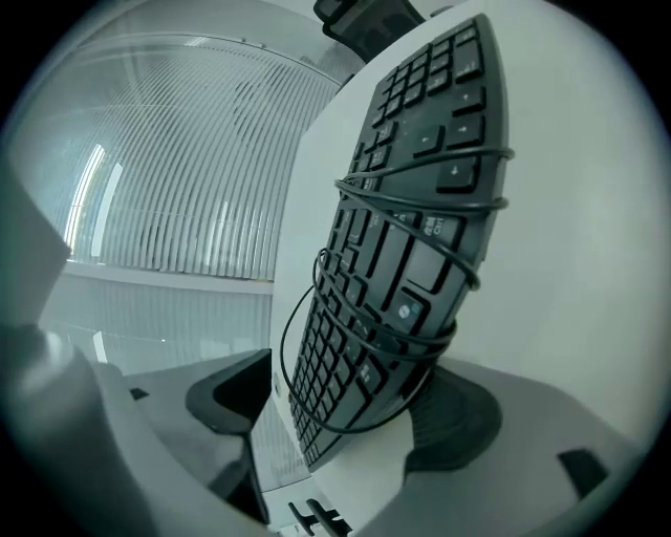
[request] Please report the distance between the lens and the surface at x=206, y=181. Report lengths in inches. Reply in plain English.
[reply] Seen from the camera, the surface at x=206, y=181 lies at a depth of 12.6 inches.
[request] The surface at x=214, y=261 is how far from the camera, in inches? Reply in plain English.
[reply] From the lens, the surface at x=214, y=261 is about 13.8 inches away.
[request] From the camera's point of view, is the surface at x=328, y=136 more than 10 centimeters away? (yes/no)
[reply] Yes
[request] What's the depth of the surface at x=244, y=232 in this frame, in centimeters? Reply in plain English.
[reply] The depth of the surface at x=244, y=232 is 39.0 centimeters.
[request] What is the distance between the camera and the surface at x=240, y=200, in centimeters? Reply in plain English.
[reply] The camera is separated from the surface at x=240, y=200 by 37.8 centimeters.
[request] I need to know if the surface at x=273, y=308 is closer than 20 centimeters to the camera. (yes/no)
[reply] No
